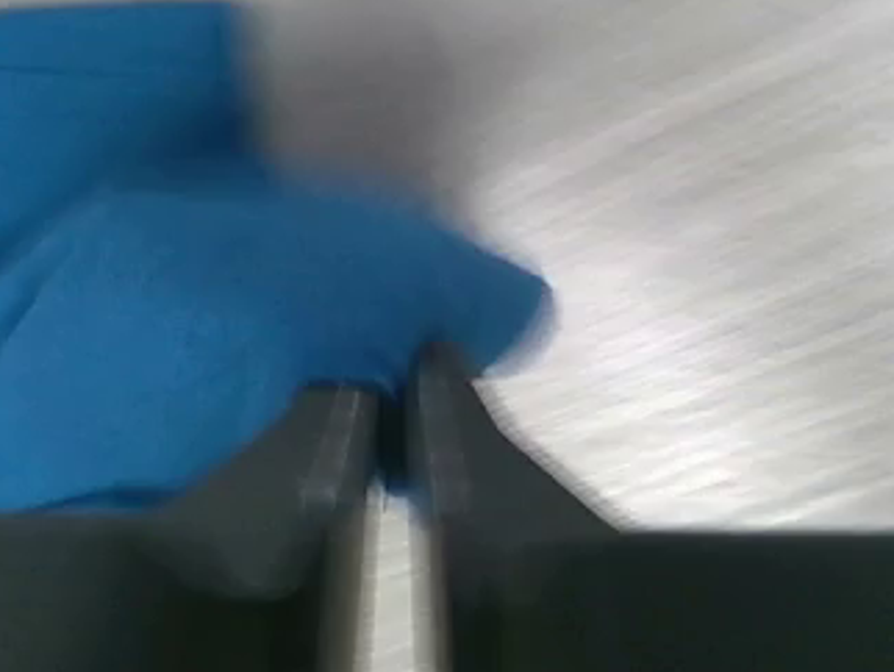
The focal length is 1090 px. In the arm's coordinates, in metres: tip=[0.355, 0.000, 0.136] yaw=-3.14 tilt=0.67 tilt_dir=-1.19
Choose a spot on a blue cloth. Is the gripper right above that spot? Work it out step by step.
Blue cloth: at (23, 273)
Going straight down, the gripper lands at: (544, 178)
Offset right in the image: about -0.133 m
Offset up in the image: about -0.030 m
Image right, in the arm's axes = (cos(yaw), sin(yaw)) = (cos(-3.14), sin(-3.14)) = (-1.000, -0.002)
Image up, in the arm's axes = (-sin(yaw), cos(yaw)) = (0.002, -1.000)
Move = offset right * image right + offset up * image up = -0.133 * (-1.000, -0.002) + (-0.030) * (0.002, -1.000) = (0.133, 0.030) m
Goal = tip + move = (0.355, 0.000) + (0.133, 0.030) = (0.488, 0.030) m
Distance to move = sqrt(0.133^2 + 0.030^2) = 0.136 m
Lined up (within 0.02 m)? 0.136 >= 0.02, so no
